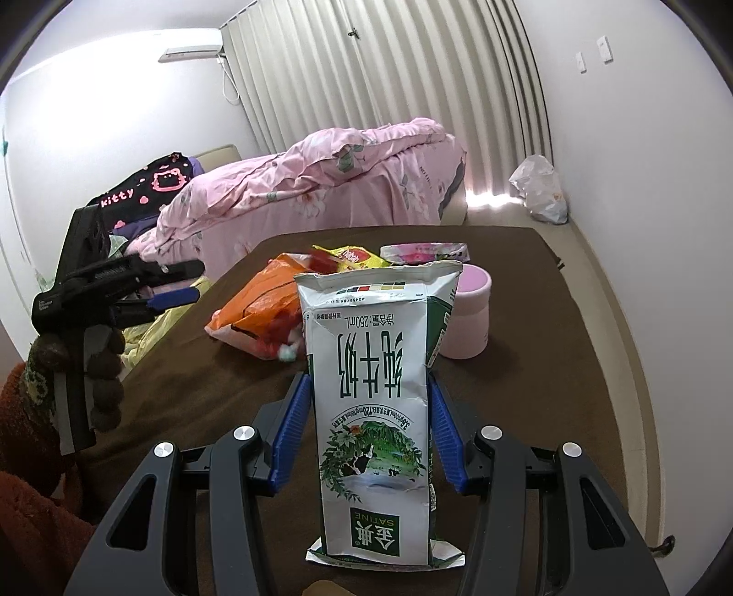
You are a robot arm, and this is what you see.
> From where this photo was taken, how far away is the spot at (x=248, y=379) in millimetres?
251
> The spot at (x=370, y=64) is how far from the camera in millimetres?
1677
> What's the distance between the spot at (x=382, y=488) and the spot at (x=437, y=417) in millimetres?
35
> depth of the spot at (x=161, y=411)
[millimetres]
224
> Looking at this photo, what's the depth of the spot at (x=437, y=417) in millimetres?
94
